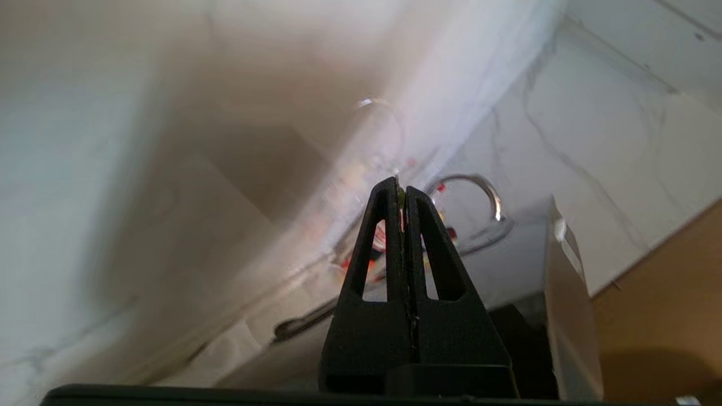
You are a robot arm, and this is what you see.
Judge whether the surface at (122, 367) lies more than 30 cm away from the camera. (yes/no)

yes

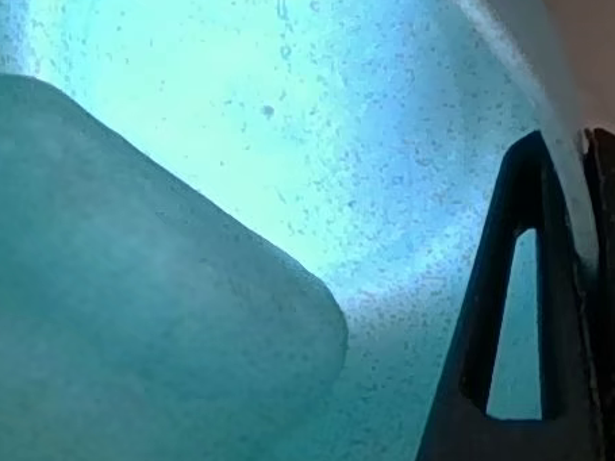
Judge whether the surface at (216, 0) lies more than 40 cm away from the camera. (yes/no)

no

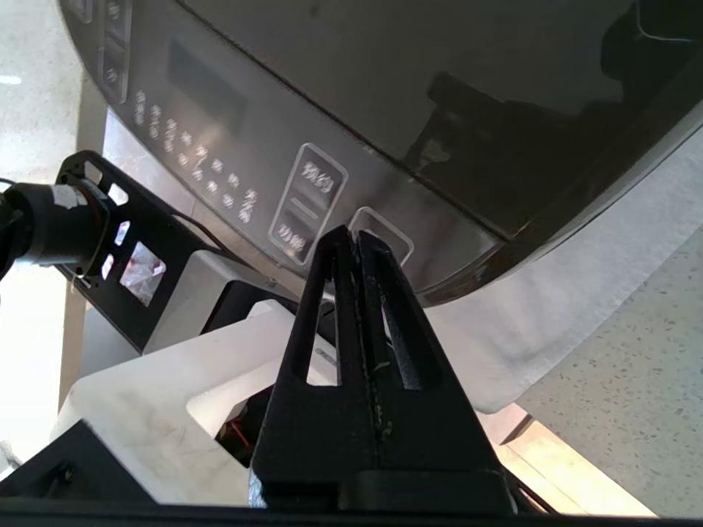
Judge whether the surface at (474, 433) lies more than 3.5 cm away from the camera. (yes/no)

yes

